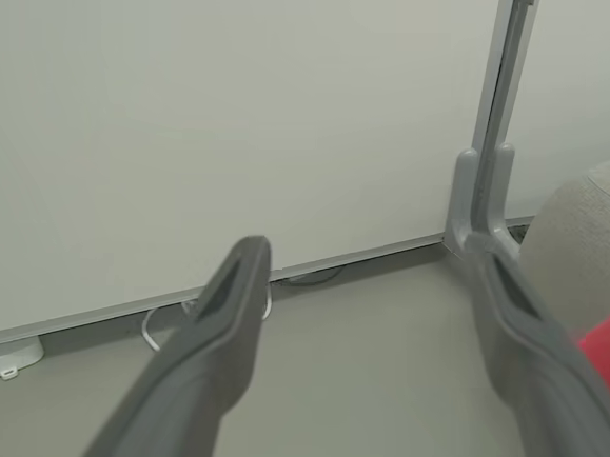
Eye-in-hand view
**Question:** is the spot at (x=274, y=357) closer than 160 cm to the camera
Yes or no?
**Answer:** yes

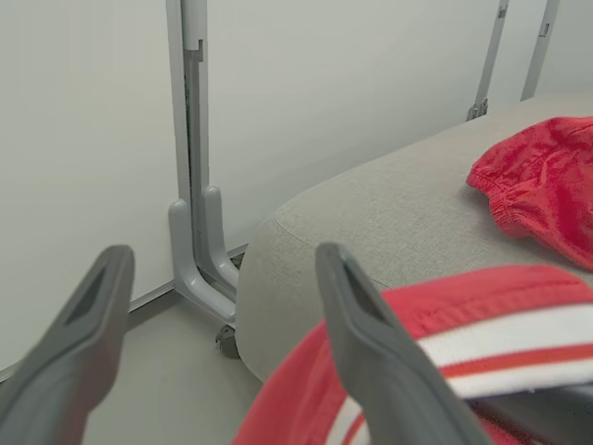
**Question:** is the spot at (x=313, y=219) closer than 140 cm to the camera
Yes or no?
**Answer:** yes

